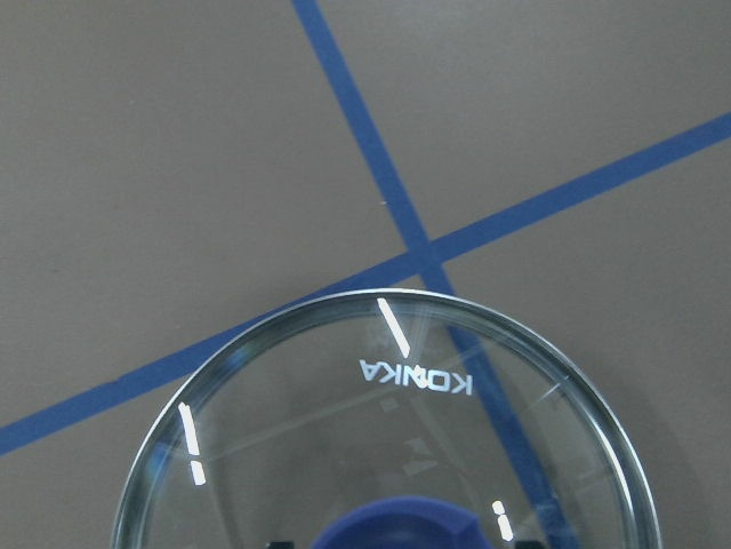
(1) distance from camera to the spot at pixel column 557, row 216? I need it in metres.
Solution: 0.220 metres.
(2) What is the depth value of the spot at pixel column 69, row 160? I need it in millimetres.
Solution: Its depth is about 224 millimetres.
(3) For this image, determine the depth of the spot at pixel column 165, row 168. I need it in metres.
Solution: Roughly 0.223 metres from the viewpoint.
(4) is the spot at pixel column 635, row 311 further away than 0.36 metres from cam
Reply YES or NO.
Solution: NO
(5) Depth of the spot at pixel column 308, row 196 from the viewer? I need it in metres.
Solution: 0.222 metres, roughly.
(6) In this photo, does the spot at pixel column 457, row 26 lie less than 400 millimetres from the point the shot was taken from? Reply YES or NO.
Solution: YES
